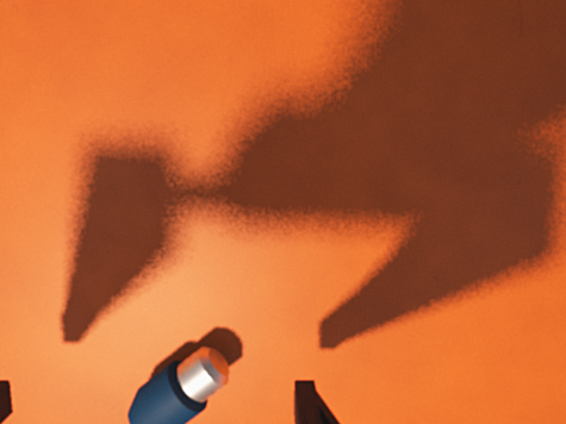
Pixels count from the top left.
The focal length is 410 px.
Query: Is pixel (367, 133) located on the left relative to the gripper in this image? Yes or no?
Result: no
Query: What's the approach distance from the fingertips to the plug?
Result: 0.008 m
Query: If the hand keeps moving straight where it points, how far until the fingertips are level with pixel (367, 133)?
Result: 0.022 m
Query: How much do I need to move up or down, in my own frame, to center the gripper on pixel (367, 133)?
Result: 0.080 m up
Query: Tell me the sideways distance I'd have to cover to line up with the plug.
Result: 0.005 m right
